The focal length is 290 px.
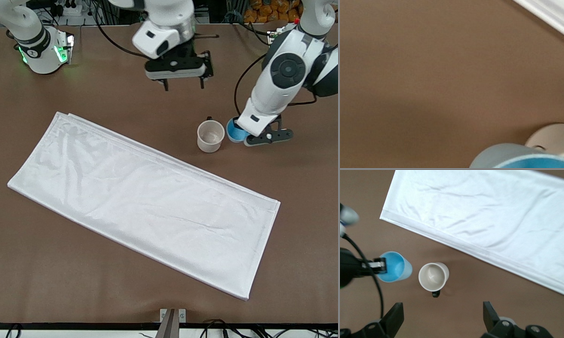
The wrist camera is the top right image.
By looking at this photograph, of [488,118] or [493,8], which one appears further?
[488,118]

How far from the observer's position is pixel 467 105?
1.077ft

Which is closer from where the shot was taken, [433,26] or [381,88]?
[433,26]

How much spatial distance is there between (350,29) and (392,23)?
0.047m

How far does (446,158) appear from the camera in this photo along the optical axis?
0.345 metres

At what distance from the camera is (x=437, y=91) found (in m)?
0.330

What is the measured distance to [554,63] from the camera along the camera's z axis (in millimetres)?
306

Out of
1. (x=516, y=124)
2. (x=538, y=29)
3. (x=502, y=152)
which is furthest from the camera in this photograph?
(x=516, y=124)

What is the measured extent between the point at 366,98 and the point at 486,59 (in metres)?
0.143

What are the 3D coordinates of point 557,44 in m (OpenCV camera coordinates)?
(0.111, -0.041, 0.302)

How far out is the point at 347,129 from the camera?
354 mm

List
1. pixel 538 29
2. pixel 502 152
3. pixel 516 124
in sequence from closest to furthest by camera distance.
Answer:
pixel 502 152 → pixel 538 29 → pixel 516 124

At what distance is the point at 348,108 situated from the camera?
0.348 metres

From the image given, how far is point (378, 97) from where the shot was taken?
34.0 cm

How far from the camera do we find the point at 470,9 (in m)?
0.308

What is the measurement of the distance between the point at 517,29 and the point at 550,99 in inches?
3.36

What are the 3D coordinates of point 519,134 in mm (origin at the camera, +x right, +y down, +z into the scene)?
(77, 58, 327)

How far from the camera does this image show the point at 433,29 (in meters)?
0.317

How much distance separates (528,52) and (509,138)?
100 millimetres

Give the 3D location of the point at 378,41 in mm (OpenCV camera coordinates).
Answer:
(-79, -45, 327)

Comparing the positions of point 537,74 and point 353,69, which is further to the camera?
point 353,69

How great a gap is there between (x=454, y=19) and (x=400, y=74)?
84 millimetres

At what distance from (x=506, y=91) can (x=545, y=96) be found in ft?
0.143
